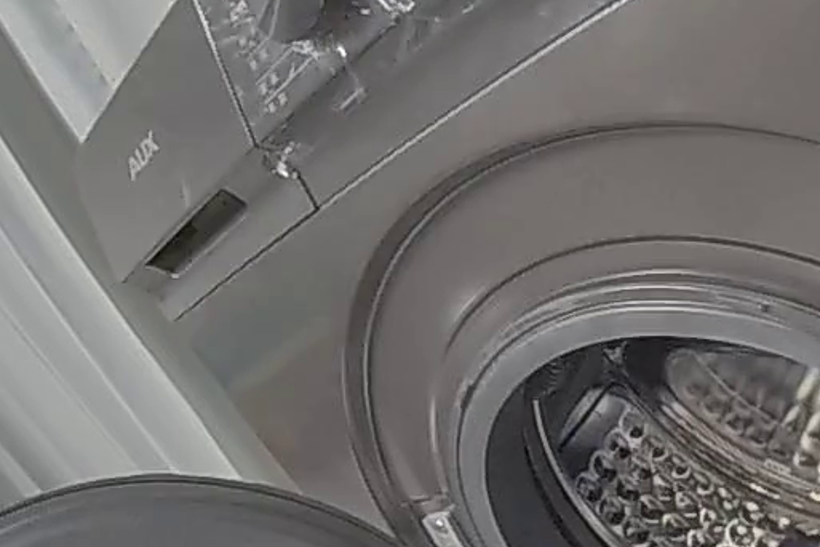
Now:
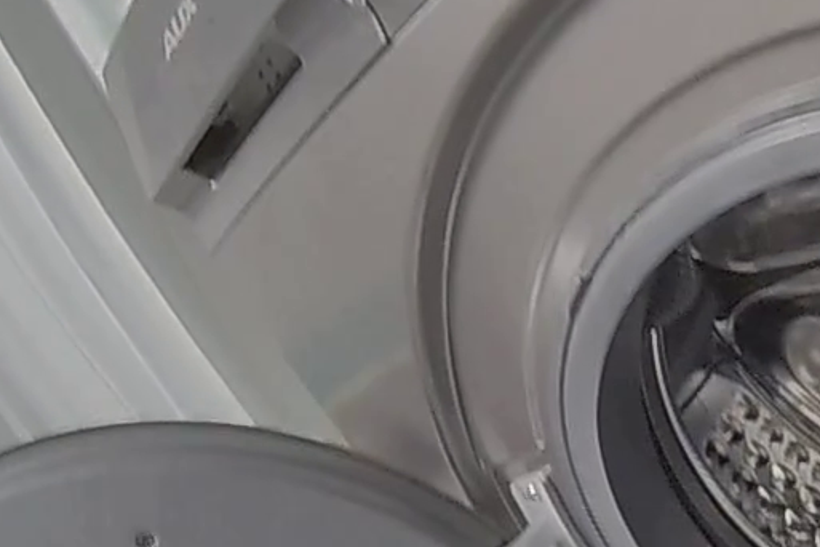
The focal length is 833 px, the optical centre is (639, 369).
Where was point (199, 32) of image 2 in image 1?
[160, 166]
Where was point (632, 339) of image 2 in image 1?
[515, 413]
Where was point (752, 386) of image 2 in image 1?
[638, 405]
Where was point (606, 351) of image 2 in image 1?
[490, 431]
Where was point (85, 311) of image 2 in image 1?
[28, 298]
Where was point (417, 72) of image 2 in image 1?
[339, 231]
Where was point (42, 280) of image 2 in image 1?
out of view
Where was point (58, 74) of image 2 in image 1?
out of view
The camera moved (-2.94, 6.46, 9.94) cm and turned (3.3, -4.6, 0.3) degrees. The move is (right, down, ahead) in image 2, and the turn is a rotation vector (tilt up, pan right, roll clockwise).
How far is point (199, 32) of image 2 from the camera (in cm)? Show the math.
Match in image 1: (160, 166)
Lens distortion: too large to triangulate
Depth by eye ≈ 32.3 cm
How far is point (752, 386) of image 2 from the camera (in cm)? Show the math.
Match in image 1: (638, 405)
Lens distortion: small
Corrected for the turn = (638, 405) rotated by (-3.3, 4.6, -0.3) degrees = (705, 453)
Shift in y = 453 - 386 = 67 px
Pixels from centre = 453 - 369 = 84 px
Depth = (focal length · move down - pixels from centre · move ahead) / shift = (833 · 6.46 - 84 · 9.94) / 67 = (5381.18 - 834.96) / 67 = 4546.22 / 67 = 67.9 cm
